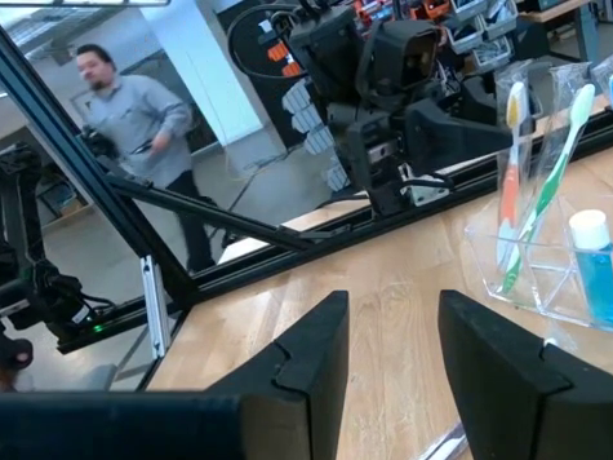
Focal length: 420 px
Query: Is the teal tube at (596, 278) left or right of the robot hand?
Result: I'd say right.
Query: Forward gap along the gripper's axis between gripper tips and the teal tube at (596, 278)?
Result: The teal tube at (596, 278): 6.7 inches.
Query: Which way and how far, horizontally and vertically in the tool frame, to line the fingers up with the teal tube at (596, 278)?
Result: Move the gripper 6.4 inches to the right and 3.0 inches down.
